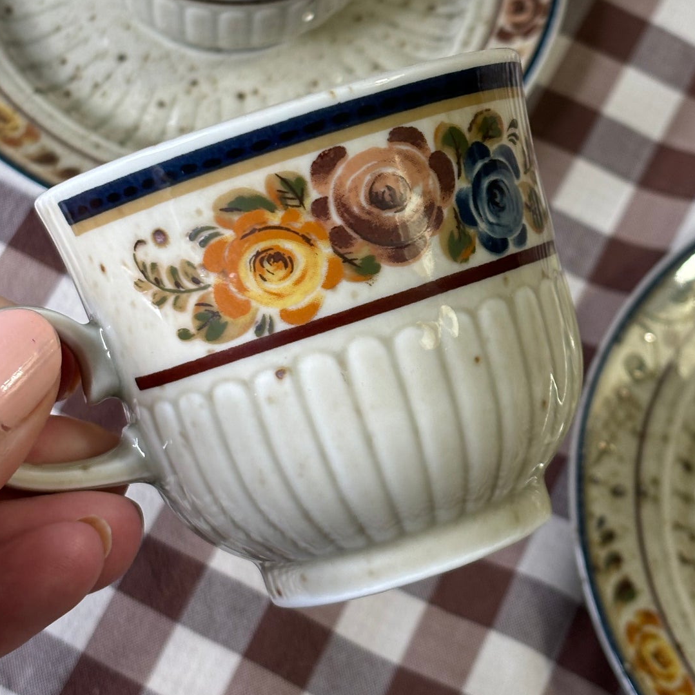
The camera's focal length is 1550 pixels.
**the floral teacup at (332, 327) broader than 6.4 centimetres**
yep

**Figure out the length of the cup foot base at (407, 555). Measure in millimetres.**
About 54 millimetres.

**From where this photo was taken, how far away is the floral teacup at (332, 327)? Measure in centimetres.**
Approximately 25.6 centimetres.

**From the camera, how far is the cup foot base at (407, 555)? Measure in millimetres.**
Looks like 286 millimetres.

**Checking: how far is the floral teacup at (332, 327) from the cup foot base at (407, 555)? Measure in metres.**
Best guess: 0.054 metres.

